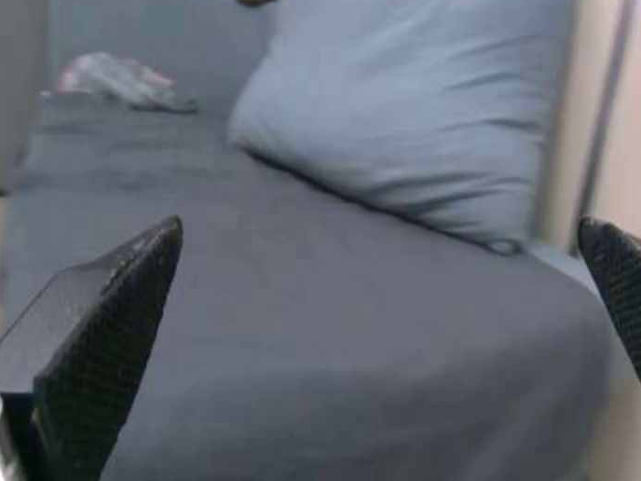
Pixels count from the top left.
So which is further, the sofa at column 294, row 307 or the surface at column 103, row 97? Format: JSON
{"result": "surface at column 103, row 97"}
Tell me how far into the scene the surface at column 1, row 121 sits, measured from the camera. (in m) Format: JSON
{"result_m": 1.433}
Which is farther out, the surface at column 353, row 479 or the surface at column 96, row 348? Format: JSON
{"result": "surface at column 353, row 479"}
Depth order question: does the surface at column 182, row 98 come after the surface at column 479, row 109 going away from the camera? Format: JSON
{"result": true}
does the surface at column 606, row 238 sit further than 0.2 meters away from the lens
Format: JSON
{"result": false}
Distance of the surface at column 1, row 121 relative to the sofa at column 294, row 307 (m)? Format: JSON
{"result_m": 1.380}
Find the distance between the surface at column 96, row 348 and the surface at column 353, row 479. (in m) Format: JSON
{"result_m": 0.355}
